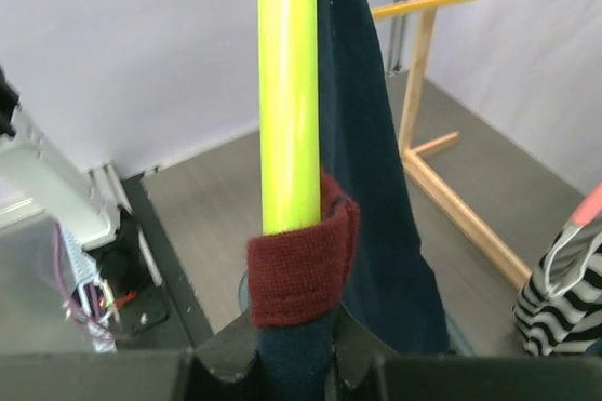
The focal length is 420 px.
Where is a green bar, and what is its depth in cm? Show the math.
Location: (288, 1)
Endpoints: (260, 107), (317, 106)
Span in pixels = √((317 - 260)² + (107 - 106)²) = 57 px
Real span ≈ 1.1 cm
Distance from the camera = focal length × real span / span in pixels = 420 × 1.1 / 57 = 8.1 cm
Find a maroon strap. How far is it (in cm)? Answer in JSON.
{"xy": [299, 268], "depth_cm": 8.0}
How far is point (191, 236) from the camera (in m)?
0.768
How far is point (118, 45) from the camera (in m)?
0.735
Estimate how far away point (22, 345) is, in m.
0.656
